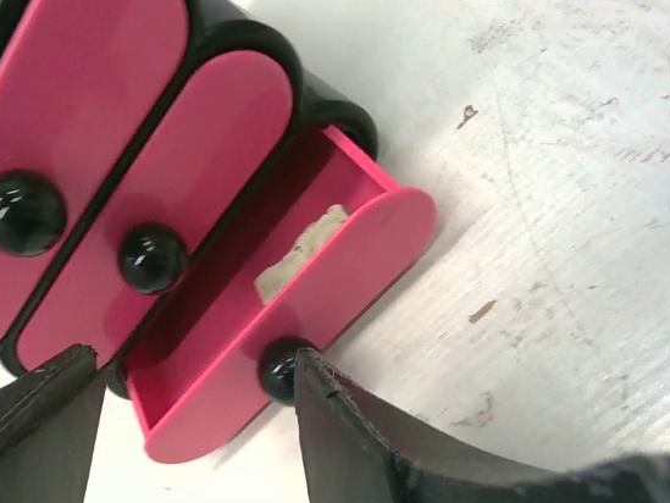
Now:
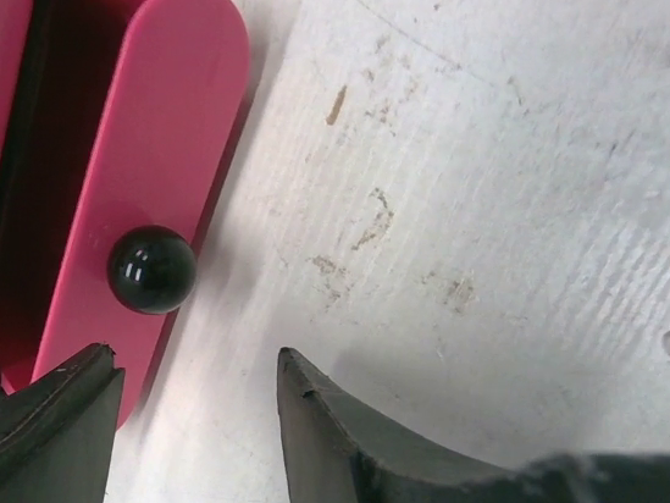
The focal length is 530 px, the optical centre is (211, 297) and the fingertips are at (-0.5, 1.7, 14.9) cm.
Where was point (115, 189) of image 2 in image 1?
[290, 308]
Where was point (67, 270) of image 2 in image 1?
[231, 351]
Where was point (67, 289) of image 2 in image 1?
[225, 362]
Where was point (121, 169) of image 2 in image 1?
[301, 296]
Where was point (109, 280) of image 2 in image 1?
[258, 367]
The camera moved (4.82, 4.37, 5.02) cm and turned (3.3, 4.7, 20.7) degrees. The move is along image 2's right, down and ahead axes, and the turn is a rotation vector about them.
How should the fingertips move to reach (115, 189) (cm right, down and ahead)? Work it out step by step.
Same point in image 1: (290, 308)
Lens distortion: small
Corrected for the turn = (290, 308) rotated by (-3.3, -4.7, -20.7) degrees = (251, 317)
Shift in x = 251 - 115 = 136 px
Pixels from centre = 251 - 211 = 40 px
Depth = (focal length * move right - pixels from centre * move ahead) / shift = (530 * 4.82 - 40 * 5.02) / 136 = (2554.6 - 200.8) / 136 = 2353.8 / 136 = 17.3 cm
Right of the camera = (x - centre x) * depth / focal length = (115 - 211) * 17.3 / 530 = -3.1 cm
Down from the camera = (y - centre y) * depth / focal length = (189 - 297) * 17.3 / 530 = -3.5 cm
Offset = (right, down, depth) - fingertips = (-3.1, -3.5, 17.3) - (-0.5, 1.7, 14.9) = (-2.6, -5.2, 2.4) cm
Between the fingers? no
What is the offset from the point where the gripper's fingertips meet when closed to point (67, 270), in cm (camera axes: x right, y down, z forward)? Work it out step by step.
Same point in image 1: (231, 351)
Lens distortion: small
Corrected for the turn = (231, 351) rotated by (-3.3, -4.7, -20.7) degrees = (212, 378)
Shift in x = 212 - 67 = 145 px
Pixels from centre = 212 - 211 = 1 px
Depth = (focal length * move right - pixels from centre * move ahead) / shift = (530 * 4.82 - 1 * 5.02) / 145 = (2554.6 - 5.02) / 145 = 2549.58 / 145 = 17.6 cm
Right of the camera = (x - centre x) * depth / focal length = (67 - 211) * 17.6 / 530 = -4.8 cm
Down from the camera = (y - centre y) * depth / focal length = (270 - 297) * 17.6 / 530 = -0.9 cm
Offset = (right, down, depth) - fingertips = (-4.8, -0.9, 17.6) - (-0.5, 1.7, 14.9) = (-4.3, -2.6, 2.7) cm
Between the fingers? no
